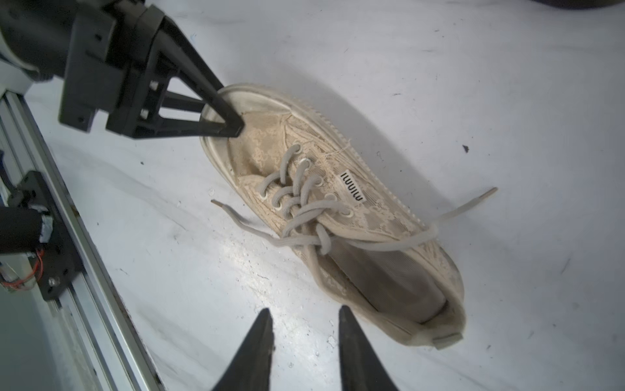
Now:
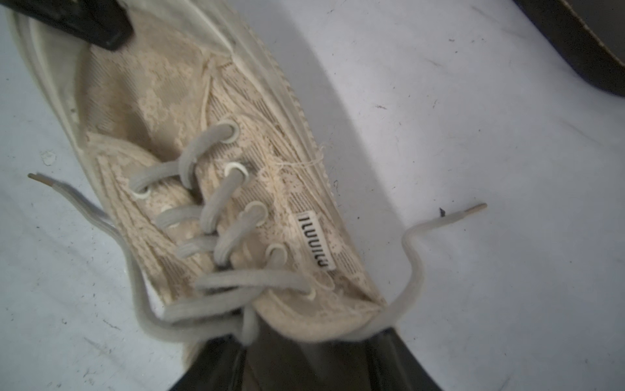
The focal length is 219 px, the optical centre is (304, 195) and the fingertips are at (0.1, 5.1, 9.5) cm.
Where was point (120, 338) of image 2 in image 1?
[269, 283]
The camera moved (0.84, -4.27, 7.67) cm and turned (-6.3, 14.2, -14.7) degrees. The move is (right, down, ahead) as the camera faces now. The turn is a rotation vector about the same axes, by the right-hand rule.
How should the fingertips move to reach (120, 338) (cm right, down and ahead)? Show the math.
In image 1: (269, 283)
Lens distortion: small
With the camera's turn undone = (269, 283) rotated by (6.3, -14.2, 14.7) degrees = (193, 243)
Disparity in y = 243 - 338 = -95 px
Pixels from centre = 243 - 195 = 48 px
Depth = (focal length * move down - pixels from centre * move ahead) / disparity = (219 * (-4.27) - 48 * 7.67) / (-95) = (-935.13 - 368.16) / (-95) = -1303.29 / (-95) = 13.7 cm
Right of the camera: about -11.5 cm
Down from the camera: about 8.4 cm
From the fingertips = (right, down, depth) - fingertips = (-11.5, 8.4, 13.7) - (0.1, 5.1, 9.5) = (-11.6, 3.3, 4.2) cm
Would closing now pinch that exact spot? no
